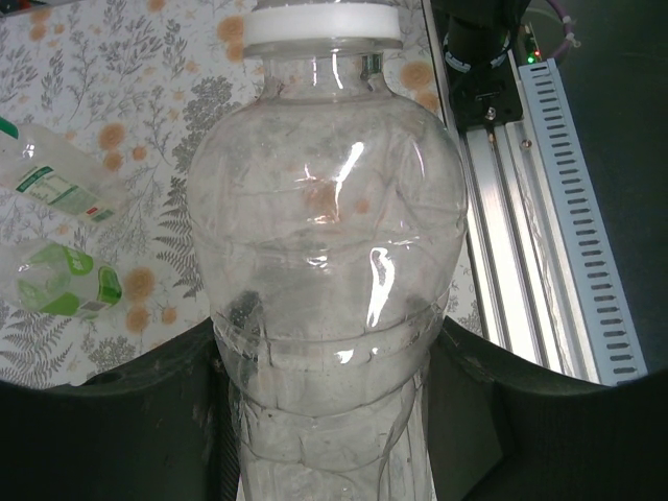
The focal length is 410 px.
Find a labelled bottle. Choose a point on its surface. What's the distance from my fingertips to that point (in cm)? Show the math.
Where the fingertips would meet: pixel (333, 303), depth ≈ 14.9 cm
Labelled bottle: pixel (47, 277), depth ≈ 36.7 cm
Ahead = object depth - fingertip depth = 36.7 - 14.9 = 21.8 cm
Right of the fingertips ≈ -25.8 cm
Down from the fingertips ≈ 0.5 cm
Distance = sqrt(ahead^2 + right^2 + down^2) = sqrt(21.8^2 + (-25.8)^2 + 0.5^2) = 33.8 cm
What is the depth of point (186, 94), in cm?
54.2
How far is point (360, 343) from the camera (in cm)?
7.4
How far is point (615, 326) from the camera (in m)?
0.376
